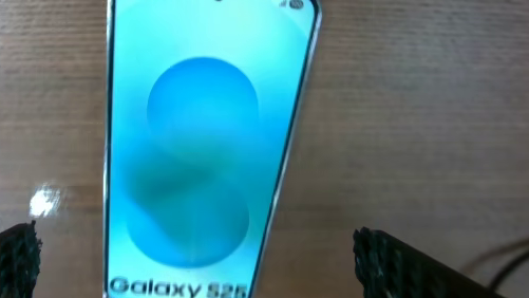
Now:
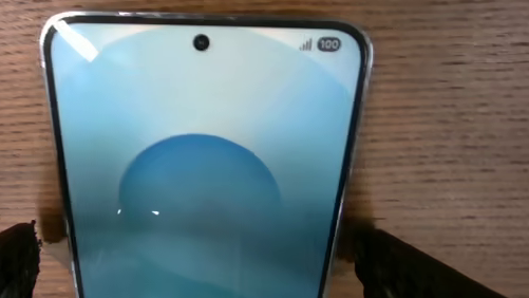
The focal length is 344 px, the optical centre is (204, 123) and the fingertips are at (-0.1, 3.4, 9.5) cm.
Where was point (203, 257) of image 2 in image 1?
[197, 152]
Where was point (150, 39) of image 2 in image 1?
out of view
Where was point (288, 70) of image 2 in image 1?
[271, 20]
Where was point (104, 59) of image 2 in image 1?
[154, 1]
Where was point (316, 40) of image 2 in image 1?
[288, 0]
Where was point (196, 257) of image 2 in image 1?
[194, 152]
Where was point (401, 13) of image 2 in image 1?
out of view
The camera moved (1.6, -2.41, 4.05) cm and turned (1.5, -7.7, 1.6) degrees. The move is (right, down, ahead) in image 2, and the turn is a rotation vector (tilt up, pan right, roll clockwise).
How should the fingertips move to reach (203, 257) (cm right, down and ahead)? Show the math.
In image 1: (197, 152)
Lens distortion: small
Without the rotation = (197, 152) rotated by (-1.5, 7.7, -1.6) degrees = (244, 161)
Disparity in y = 161 - 257 = -96 px
Pixels from centre = 161 - 123 = 38 px
Depth = (focal length * move down - pixels from centre * move ahead) / disparity = (344 * (-2.41) - 38 * 4.05) / (-96) = (-829.04 - 153.9) / (-96) = -982.94 / (-96) = 10.2 cm
Right of the camera = (x - centre x) * depth / focal length = (203 - 204) * 10.2 / 344 = 0.0 cm
Down from the camera = (y - centre y) * depth / focal length = (257 - 123) * 10.2 / 344 = 4.0 cm
Offset = (right, down, depth) - fingertips = (0.0, 4.0, 10.2) - (-0.1, 3.4, 9.5) = (0.1, 0.6, 0.7) cm
If I closed now, would that point be between the fingertips? yes
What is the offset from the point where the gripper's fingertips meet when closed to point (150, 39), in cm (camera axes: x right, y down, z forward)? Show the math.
In image 1: out of view, so can't triangulate
Estimated depth: about 8.0 cm
Right of the camera = (x - centre x) * depth / focal length = (150 - 204) * 8.0 / 344 = -1.3 cm
Down from the camera = (y - centre y) * depth / focal length = (39 - 123) * 8.0 / 344 = -2.0 cm
Offset = (right, down, depth) - fingertips = (-1.3, -2.0, 8.0) - (-0.1, 3.4, 9.5) = (-1.2, -5.4, -1.5) cm
If I closed now, would that point be between the fingertips? no
